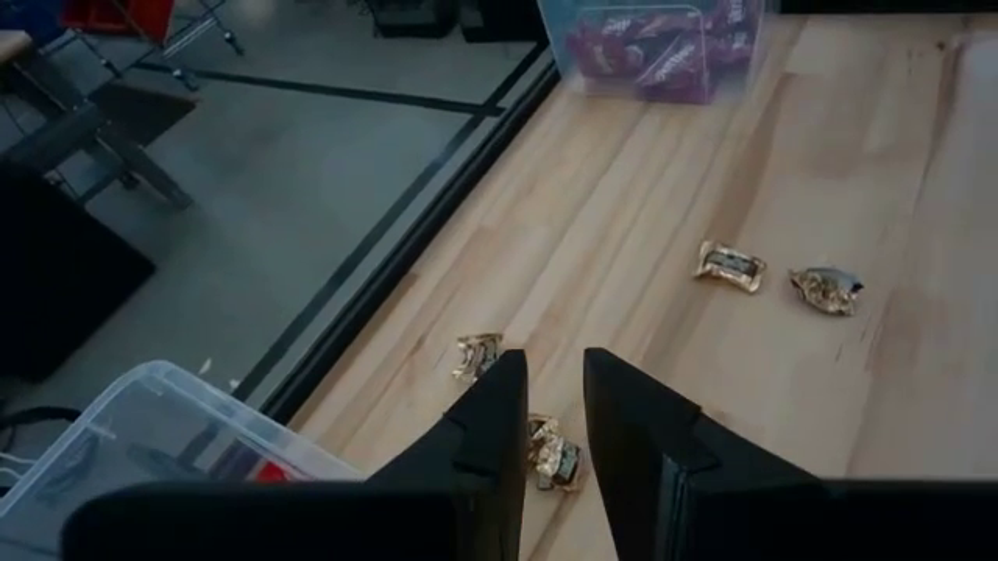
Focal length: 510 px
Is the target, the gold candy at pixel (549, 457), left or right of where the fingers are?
Right.
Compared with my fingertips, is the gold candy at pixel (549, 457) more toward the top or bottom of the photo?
Bottom.
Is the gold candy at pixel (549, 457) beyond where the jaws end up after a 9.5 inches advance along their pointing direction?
Nope.
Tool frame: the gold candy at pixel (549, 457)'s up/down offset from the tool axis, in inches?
Down by 6.6 inches.
